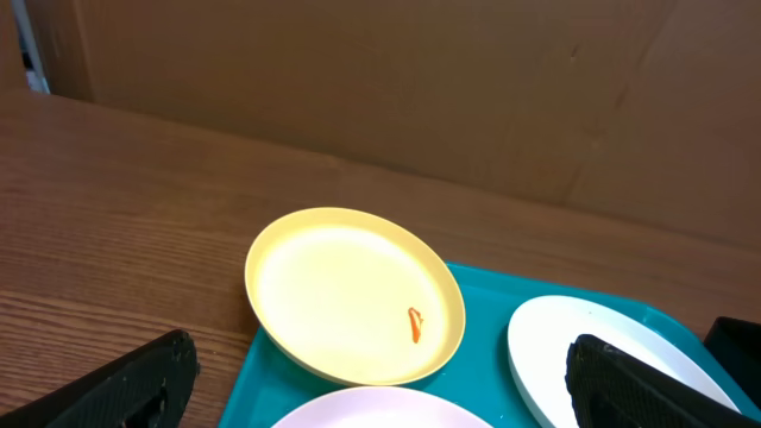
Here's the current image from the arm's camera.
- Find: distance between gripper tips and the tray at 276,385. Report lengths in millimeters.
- roughly 194 mm
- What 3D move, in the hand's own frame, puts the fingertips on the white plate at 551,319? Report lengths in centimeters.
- The TCP reaches the white plate at 551,319 after a tool-frame translation of 16.0 cm right, 17.5 cm down and 21.2 cm forward.
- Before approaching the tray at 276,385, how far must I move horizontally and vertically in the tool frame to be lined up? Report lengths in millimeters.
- The in-plane displacement from the gripper axis to the tray at 276,385 amounts to 70 mm left and 144 mm down.
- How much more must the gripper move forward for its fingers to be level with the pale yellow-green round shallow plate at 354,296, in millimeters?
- 199 mm or so.
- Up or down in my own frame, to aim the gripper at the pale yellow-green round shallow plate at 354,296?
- In gripper coordinates, the vertical direction toward the pale yellow-green round shallow plate at 354,296 is down.
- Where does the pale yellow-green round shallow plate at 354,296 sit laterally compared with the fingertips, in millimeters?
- 23 mm left to line up with the pale yellow-green round shallow plate at 354,296.
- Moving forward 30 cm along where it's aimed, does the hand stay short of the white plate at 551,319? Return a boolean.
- false
